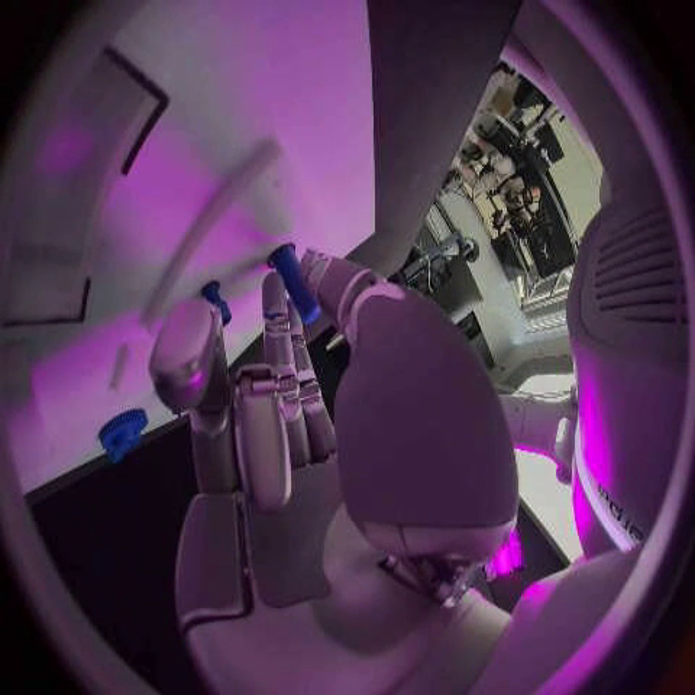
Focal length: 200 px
depth diff point [445, 281] - point [304, 167]: 1.222 m.
larger camera distance point [316, 175] or point [362, 178]: Point [362, 178].
point [374, 175] range from camera: 0.126 m.
point [297, 152] depth: 0.073 m.
depth reading for point [277, 209]: 0.092 m.
Euclidean point [316, 175]–point [297, 152]: 0.022 m.
